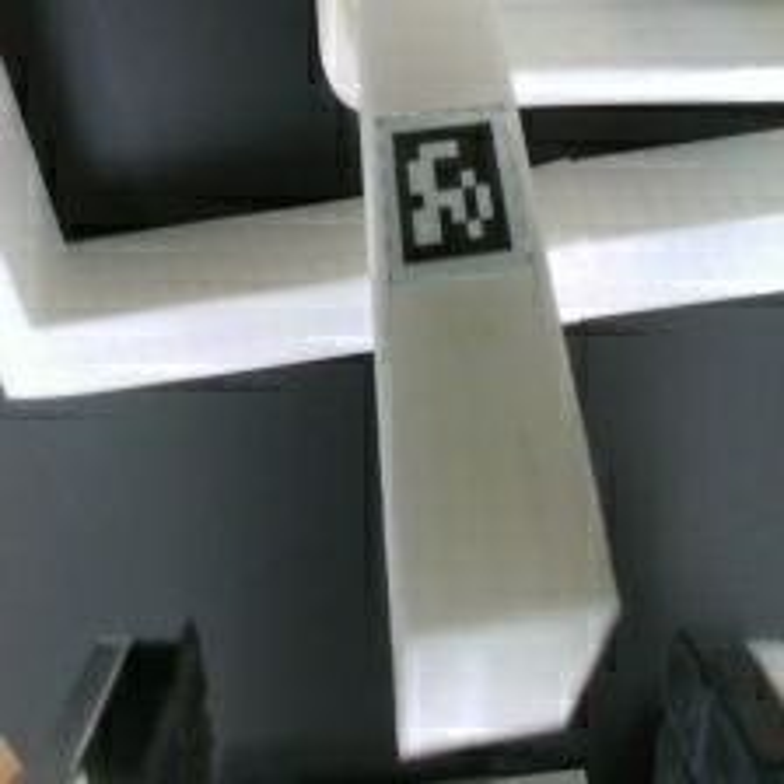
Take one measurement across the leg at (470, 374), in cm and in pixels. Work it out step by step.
Actual size ≈ 3.2 cm
Edge pixels: (374, 380), (570, 368)
Size in the image = √((570 - 374)² + (380 - 368)²) = 196 px
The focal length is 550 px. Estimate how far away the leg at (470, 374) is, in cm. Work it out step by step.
Distance = focal length · actual size / size in the image = 550 · 3.2 / 196 = 9.0 cm
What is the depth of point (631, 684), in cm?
37.8
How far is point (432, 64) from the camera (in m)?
0.120
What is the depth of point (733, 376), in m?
0.268
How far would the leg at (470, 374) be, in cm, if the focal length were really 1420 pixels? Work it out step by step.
Distance = focal length · actual size / size in the image = 1420 · 3.2 / 196 = 23.2 cm
